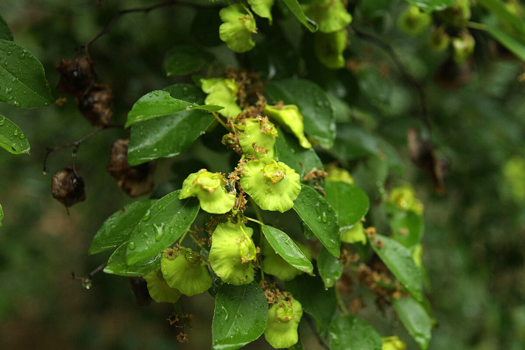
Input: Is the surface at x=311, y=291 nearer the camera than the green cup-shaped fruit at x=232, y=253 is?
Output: No
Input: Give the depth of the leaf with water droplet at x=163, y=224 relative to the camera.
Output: Approx. 0.173 meters
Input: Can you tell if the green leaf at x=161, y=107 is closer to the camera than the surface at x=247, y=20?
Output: Yes
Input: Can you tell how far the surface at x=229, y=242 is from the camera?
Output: Approx. 0.172 meters
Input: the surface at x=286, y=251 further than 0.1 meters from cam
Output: Yes
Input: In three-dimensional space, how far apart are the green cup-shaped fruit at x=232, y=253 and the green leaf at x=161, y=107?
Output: Approx. 0.054 meters
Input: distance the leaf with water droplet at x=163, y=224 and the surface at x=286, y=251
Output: Approx. 0.043 meters
